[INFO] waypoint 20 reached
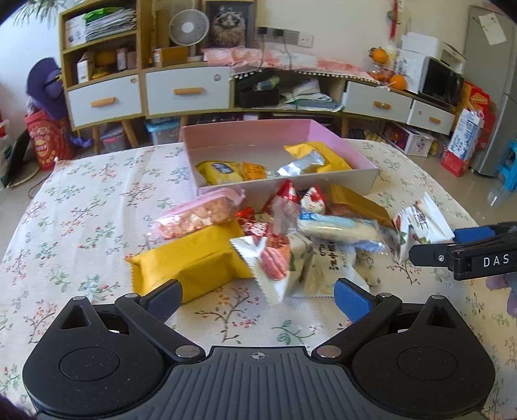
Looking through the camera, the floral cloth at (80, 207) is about 273 millimetres away.
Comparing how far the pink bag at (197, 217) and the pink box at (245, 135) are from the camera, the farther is the pink box.
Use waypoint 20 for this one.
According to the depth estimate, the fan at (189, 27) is 758 millimetres from the camera.
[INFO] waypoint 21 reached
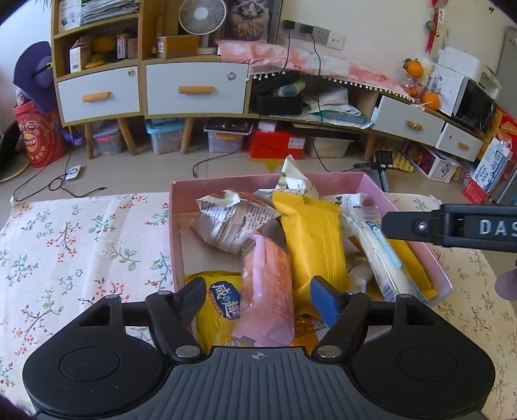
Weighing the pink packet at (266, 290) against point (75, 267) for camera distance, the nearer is the pink packet at (266, 290).
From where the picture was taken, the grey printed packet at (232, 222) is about 202 millimetres away.
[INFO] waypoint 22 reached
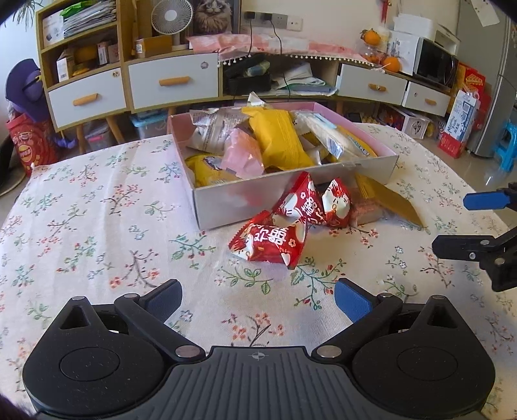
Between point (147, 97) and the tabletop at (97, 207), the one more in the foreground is the tabletop at (97, 207).
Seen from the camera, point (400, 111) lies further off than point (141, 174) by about 905 millimetres.
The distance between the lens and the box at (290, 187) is 216 millimetres.
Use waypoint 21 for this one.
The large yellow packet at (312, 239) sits 186 millimetres from the camera.
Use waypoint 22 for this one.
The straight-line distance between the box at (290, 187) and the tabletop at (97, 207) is 218 millimetres.
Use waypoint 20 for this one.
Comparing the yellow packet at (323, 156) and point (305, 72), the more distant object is point (305, 72).
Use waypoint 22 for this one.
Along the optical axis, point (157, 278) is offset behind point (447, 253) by 44 millimetres.
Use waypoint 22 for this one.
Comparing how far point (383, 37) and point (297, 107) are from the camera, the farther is point (383, 37).
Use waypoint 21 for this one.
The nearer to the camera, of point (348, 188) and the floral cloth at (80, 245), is the floral cloth at (80, 245).
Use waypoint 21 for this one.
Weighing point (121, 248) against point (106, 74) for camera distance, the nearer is point (121, 248).
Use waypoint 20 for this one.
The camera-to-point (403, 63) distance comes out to 1018 millimetres.
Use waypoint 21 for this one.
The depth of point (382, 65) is 938 millimetres.
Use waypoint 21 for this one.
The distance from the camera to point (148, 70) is 639 millimetres.
